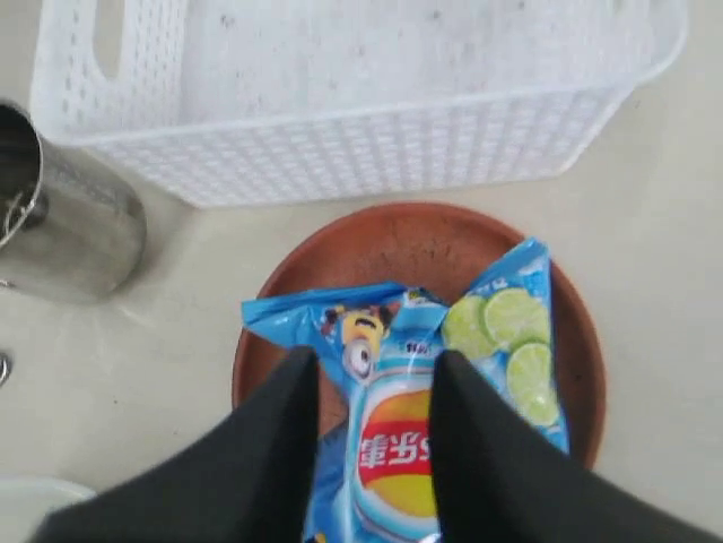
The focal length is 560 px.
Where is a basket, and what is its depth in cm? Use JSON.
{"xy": [237, 102], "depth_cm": 29.2}
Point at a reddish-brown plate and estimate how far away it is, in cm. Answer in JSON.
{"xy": [433, 246], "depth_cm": 25.0}
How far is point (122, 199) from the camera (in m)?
0.255
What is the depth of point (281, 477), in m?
0.077
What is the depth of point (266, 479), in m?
0.068
